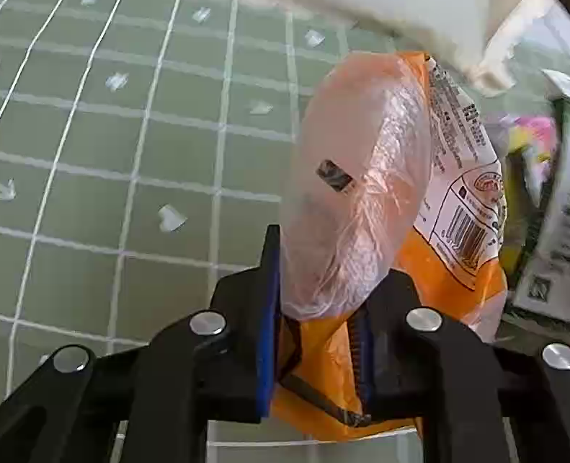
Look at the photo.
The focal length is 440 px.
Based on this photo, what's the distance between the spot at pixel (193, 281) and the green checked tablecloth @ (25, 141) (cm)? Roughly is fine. 13 cm
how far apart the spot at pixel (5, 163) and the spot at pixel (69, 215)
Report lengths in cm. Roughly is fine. 5 cm
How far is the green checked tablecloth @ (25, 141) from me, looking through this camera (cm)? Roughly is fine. 23 cm
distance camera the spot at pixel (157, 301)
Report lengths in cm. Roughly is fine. 22 cm
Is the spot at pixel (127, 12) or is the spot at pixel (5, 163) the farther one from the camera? the spot at pixel (127, 12)
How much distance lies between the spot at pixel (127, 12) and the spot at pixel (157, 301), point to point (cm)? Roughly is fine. 23 cm
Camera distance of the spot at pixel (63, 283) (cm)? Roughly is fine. 21 cm
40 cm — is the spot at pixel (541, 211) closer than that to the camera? yep
